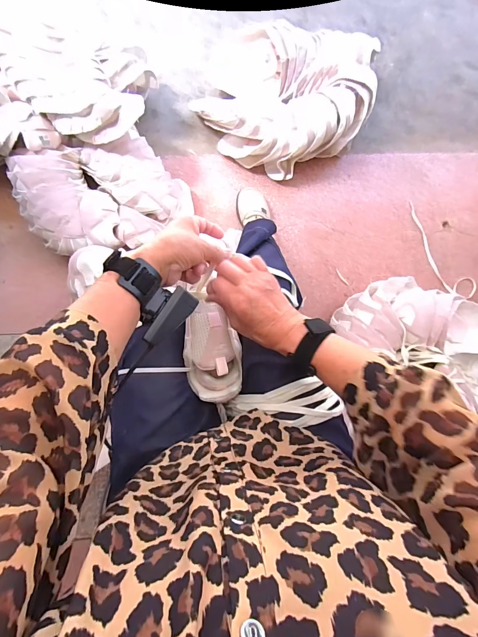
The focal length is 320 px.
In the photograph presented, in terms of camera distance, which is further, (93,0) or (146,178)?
(93,0)

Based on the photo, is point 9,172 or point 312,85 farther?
point 312,85

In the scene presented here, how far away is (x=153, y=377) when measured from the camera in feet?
1.416

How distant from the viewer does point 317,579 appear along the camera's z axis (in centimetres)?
18.1

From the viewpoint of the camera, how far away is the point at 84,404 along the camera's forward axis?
0.764ft

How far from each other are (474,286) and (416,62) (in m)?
0.738

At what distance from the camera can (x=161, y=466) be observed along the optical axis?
0.346 m

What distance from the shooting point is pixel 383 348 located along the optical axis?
0.777 m

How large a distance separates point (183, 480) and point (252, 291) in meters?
0.205

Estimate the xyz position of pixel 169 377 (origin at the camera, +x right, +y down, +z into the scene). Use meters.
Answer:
(-0.094, 0.081, 0.440)

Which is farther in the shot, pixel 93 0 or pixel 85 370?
pixel 93 0

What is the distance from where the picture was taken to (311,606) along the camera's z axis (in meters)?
0.170

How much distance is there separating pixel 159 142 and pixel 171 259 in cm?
79.0

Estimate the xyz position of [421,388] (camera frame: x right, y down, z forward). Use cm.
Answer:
(16.0, 6.2, 28.4)

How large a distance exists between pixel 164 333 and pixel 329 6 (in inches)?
51.50

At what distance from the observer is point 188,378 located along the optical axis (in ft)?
1.533

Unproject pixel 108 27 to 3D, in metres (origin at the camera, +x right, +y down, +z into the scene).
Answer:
(-0.413, -0.923, 1.026)

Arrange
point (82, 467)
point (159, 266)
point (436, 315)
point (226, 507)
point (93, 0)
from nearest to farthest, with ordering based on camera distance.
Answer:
point (82, 467) < point (226, 507) < point (159, 266) < point (436, 315) < point (93, 0)

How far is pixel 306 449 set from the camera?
0.353 meters

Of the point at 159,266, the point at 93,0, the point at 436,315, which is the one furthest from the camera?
the point at 93,0

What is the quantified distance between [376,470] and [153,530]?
0.684 ft

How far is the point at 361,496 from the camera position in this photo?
0.255 m

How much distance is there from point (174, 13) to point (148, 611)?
4.907 ft
